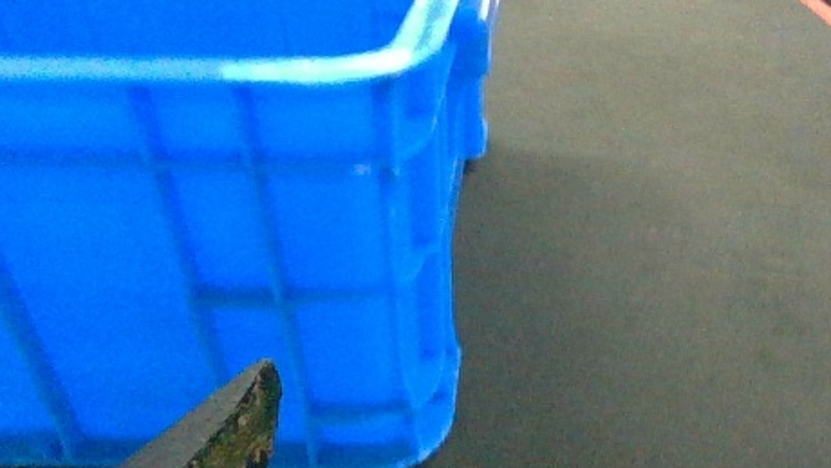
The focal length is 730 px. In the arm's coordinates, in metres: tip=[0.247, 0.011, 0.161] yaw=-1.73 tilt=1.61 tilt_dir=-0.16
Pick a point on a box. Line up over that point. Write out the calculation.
Box: pixel (186, 170)
Going straight down, the gripper lands: below the image
Offset right in the image ~ -0.100 m
Offset up in the image ~ 0.108 m
Image right, in the arm's axes = (cos(yaw), sin(yaw)) = (cos(-1.73), sin(-1.73)) = (-0.159, -0.987)
Image up, in the arm's axes = (-sin(yaw), cos(yaw)) = (0.987, -0.159)
Move = offset right * image right + offset up * image up = -0.100 * (-0.159, -0.987) + 0.108 * (0.987, -0.159) = (0.122, 0.082) m
New position = tip + move = (0.247, 0.011) + (0.122, 0.082) = (0.369, 0.093) m
Distance to move = sqrt(0.122**2 + 0.082**2) = 0.147 m
Lined up to begin with (within 0.02 m)? 0.147 >= 0.02, so no
